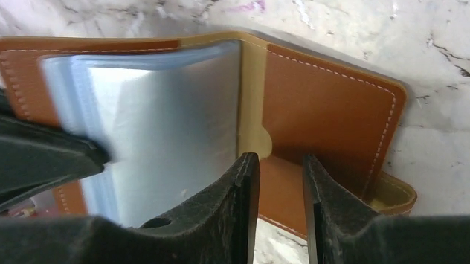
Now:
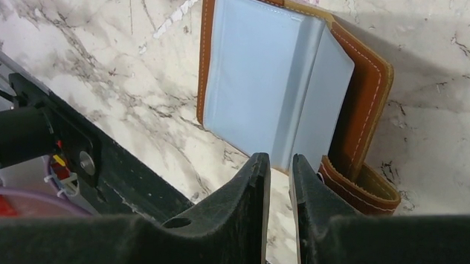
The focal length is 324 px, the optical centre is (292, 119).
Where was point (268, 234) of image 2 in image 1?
[265, 259]
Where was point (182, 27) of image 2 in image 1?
hidden
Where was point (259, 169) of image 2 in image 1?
on the gripper
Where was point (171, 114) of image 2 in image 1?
hidden
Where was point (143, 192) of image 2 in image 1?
hidden
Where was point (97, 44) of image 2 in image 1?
hidden
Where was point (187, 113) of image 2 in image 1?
hidden
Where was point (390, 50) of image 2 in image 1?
[355, 59]
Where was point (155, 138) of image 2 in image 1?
hidden
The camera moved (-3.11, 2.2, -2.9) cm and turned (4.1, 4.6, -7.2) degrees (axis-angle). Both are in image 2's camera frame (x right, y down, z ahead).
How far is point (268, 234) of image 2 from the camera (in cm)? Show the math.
Match in image 1: (265, 259)
Lens distortion: small
With the camera's turn undone = (265, 259) rotated by (-4.1, -4.6, 7.2) degrees = (217, 283)
Shift in x = 217 − 268 = -51 px
Pixels from centre = 217 − 292 = -75 px
Depth = (focal length × move right − pixels from centre × move ahead) / shift = (324 × (-3.11) − (-75) × (-2.9)) / (-51) = (-1007.64 − 217.5) / (-51) = -1225.14 / (-51) = 24.0 cm
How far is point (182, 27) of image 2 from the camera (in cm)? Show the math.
Match in image 1: hidden, so can't triangulate
Depth by eye ≈ 22.8 cm
